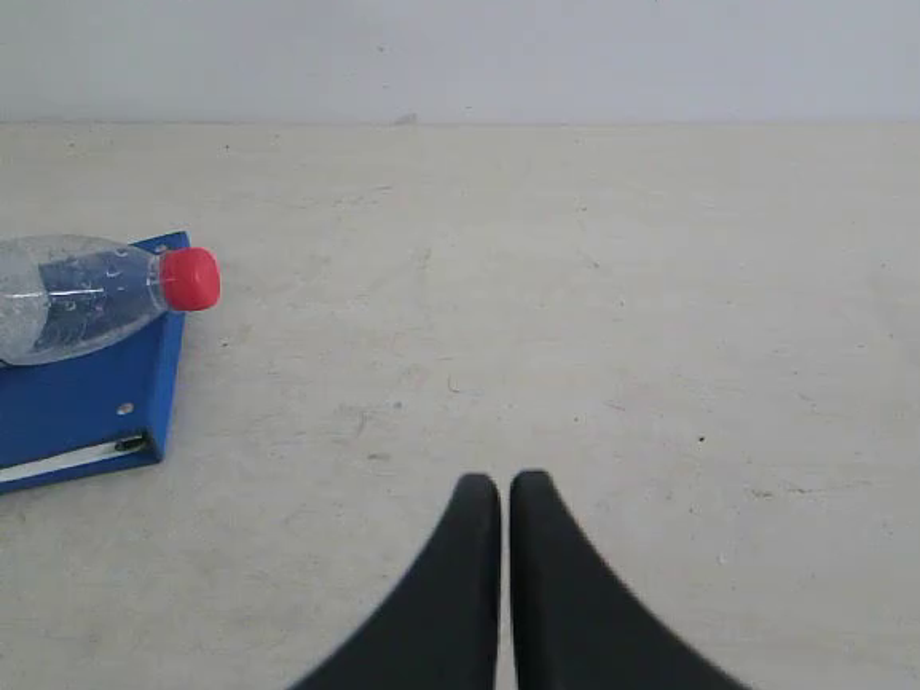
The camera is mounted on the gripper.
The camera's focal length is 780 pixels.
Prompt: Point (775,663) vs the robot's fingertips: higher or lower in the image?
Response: lower

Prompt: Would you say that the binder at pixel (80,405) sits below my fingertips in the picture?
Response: no

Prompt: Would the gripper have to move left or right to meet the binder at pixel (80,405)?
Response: left

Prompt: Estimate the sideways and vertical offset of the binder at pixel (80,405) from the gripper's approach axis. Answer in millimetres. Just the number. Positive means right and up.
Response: -203, -102

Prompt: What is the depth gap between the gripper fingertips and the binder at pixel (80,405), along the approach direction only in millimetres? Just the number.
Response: 245

